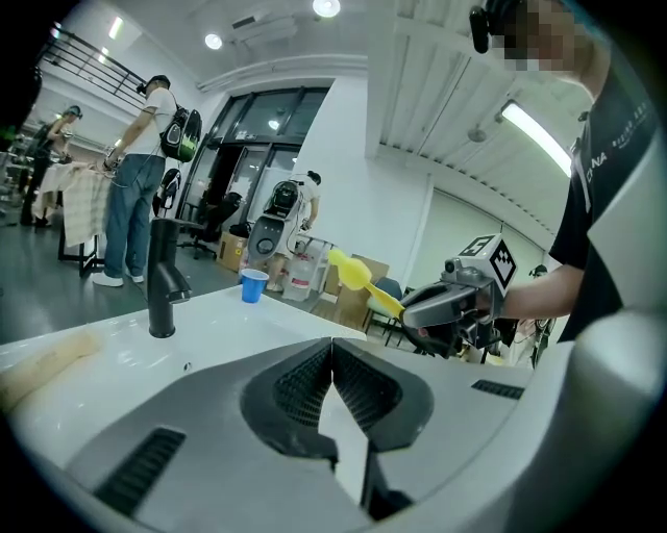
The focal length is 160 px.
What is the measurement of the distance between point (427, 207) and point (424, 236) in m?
0.493

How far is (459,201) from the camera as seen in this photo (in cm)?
232.3

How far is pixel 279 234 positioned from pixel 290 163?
2449mm

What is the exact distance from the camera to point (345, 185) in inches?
96.96

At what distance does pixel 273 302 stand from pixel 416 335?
37.8 cm

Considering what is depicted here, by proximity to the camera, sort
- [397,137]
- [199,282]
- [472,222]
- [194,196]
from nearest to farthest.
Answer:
[199,282], [397,137], [472,222], [194,196]

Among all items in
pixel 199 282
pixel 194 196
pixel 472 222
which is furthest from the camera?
pixel 194 196

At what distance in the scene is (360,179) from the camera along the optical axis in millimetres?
2427

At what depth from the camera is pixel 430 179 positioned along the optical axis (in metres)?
2.248

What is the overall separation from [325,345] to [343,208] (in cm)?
258.1

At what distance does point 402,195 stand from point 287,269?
2147mm

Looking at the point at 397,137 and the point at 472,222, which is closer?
the point at 397,137

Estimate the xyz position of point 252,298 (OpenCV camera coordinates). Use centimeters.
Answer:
(-20.9, 9.2, 38.7)

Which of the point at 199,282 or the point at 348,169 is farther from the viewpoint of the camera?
the point at 348,169

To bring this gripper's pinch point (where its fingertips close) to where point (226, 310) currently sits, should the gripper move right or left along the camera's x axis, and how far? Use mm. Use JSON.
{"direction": "left", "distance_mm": 245}

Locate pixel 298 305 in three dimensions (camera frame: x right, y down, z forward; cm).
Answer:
(-36.9, 47.2, 171.0)

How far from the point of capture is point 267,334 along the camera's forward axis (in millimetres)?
301

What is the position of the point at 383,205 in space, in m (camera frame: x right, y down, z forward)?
(0.835, -0.945, 2.407)

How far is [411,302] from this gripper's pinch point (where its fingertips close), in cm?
14.1

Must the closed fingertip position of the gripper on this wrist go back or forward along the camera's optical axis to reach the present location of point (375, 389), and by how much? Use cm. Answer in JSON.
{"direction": "back", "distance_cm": 4.9}

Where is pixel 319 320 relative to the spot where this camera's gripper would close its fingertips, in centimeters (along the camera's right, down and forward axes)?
(-4.2, 10.8, 32.1)

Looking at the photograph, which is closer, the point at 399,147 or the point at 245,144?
the point at 399,147

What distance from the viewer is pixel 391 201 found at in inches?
93.86

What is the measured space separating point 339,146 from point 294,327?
3.075 meters

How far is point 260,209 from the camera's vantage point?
310.5cm

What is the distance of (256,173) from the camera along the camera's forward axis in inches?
120.35

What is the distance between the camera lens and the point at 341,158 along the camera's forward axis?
2.445 meters
